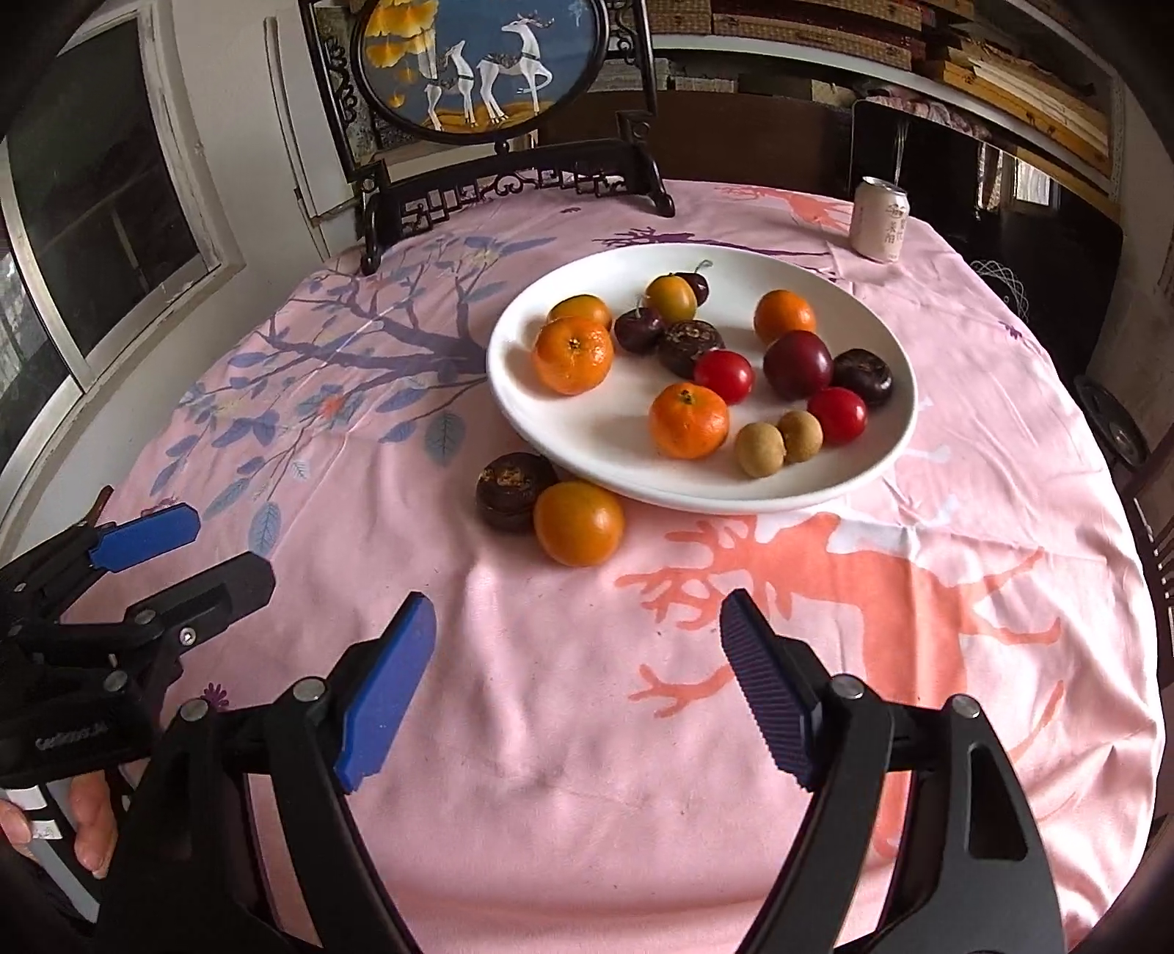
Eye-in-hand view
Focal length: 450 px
**Would the red fruit at column 797, row 365 have a smaller row number than the smooth round orange fruit at column 577, row 514 in an image array where row 0 is the top?**
yes

**If this photo were cut into a left photo and a right photo, which one, left or right, would the red tomato at column 837, row 409 mostly fit into?**
right

**If the smooth round orange fruit at column 577, row 514 stays put and the red tomato at column 837, row 409 is nudged so they separate, which way is the red tomato at column 837, row 409 nudged, right or left, as the camera sees it?**
right

**If things can only be pushed rightward in the camera's view, which of the red fruit at column 797, row 365 or the smooth round orange fruit at column 577, row 514 should be pushed to widen the gap between them?**
the red fruit

**If this photo were turned upside down, which would then appear higher in it: the smooth round orange fruit at column 577, row 514 or the red fruit at column 797, row 365?**
the smooth round orange fruit

**Is the horizontal gap from the red fruit at column 797, row 365 to the right edge bigger than half the image width?**
no

